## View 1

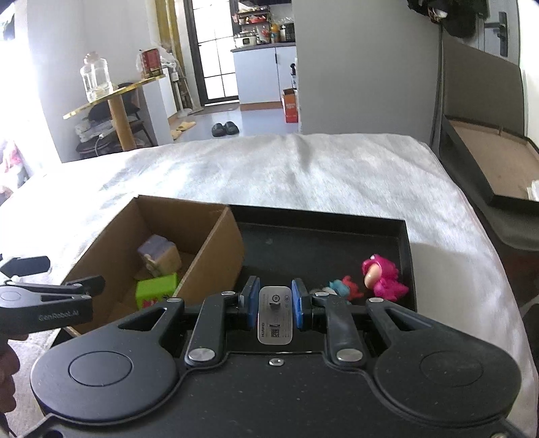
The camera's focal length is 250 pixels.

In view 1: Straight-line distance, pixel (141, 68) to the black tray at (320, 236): 115.8 centimetres.
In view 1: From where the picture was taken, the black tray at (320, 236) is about 34.7 centimetres away.
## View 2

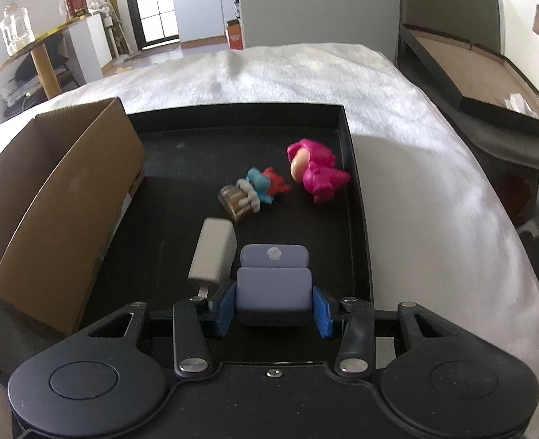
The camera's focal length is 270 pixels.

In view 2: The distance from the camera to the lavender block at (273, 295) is 12.2 centimetres.
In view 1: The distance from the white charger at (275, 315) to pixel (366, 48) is 154.8 centimetres.
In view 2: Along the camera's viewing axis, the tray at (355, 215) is 20.0 centimetres out.
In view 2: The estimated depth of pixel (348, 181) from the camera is 21.5 centimetres.
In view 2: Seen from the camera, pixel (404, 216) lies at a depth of 21.0 centimetres.
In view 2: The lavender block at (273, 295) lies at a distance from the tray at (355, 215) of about 10.8 centimetres.
